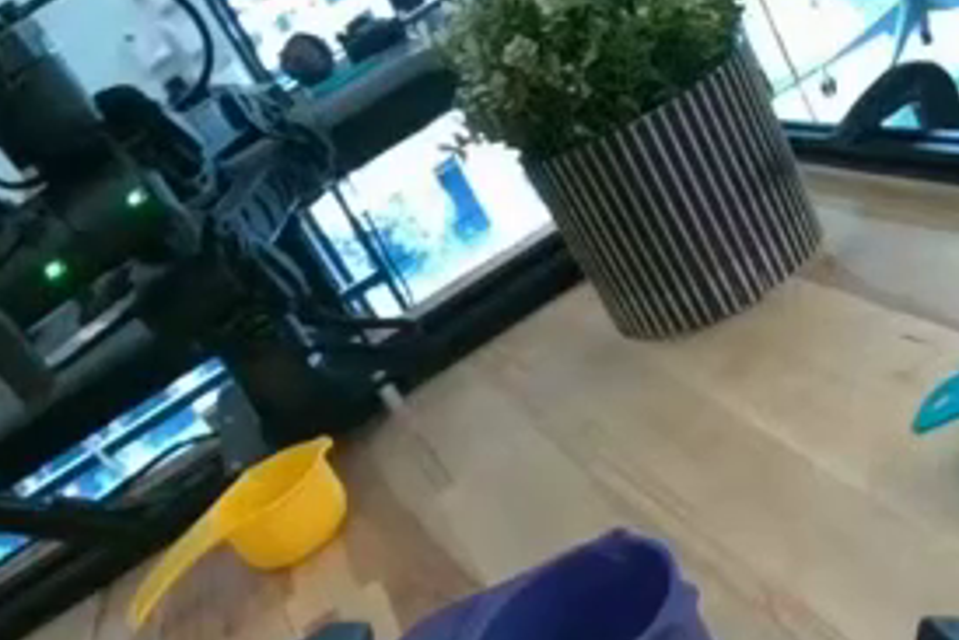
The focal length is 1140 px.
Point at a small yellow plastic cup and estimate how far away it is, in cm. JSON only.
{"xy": [274, 515], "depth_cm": 59.5}
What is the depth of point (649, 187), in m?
0.568
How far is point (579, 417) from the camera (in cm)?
59.4
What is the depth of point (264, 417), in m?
0.749
